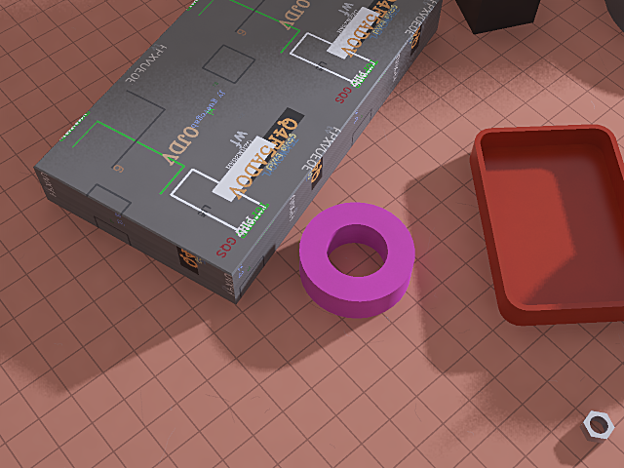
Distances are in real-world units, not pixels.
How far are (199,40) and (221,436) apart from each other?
0.761ft

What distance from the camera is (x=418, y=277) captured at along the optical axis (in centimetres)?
45.3

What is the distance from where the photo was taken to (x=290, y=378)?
16.60 inches

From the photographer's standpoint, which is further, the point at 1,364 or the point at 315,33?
the point at 315,33

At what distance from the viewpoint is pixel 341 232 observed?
0.451 metres

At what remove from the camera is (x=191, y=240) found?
1.398 feet

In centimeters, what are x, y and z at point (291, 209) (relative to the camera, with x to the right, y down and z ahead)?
(-1.1, -1.3, 45.0)

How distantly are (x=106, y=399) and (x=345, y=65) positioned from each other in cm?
22.8

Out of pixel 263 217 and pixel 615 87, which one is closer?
pixel 263 217

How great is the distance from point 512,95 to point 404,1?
8.8 cm

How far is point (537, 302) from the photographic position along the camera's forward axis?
44.3 cm

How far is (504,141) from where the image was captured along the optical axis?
493mm

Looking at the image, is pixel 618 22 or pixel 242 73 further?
pixel 618 22

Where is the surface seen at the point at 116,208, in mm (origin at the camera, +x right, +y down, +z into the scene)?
(-101, -13, 436)

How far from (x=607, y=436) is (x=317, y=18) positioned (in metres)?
0.286

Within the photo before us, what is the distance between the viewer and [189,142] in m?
0.459

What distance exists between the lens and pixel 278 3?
1.695 ft
